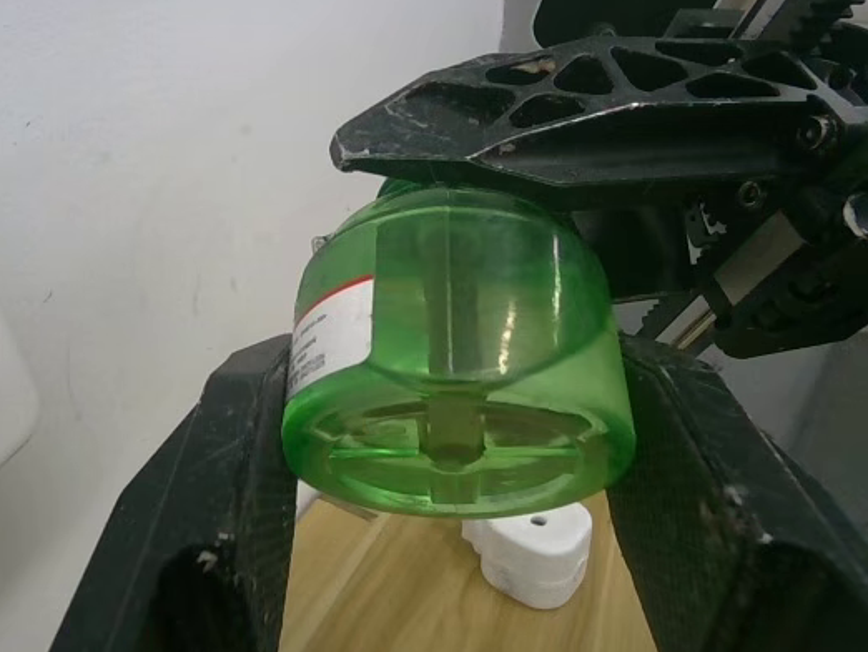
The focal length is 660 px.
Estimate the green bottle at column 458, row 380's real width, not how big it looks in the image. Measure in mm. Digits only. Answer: 39
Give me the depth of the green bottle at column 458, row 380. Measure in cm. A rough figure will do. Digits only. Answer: 7
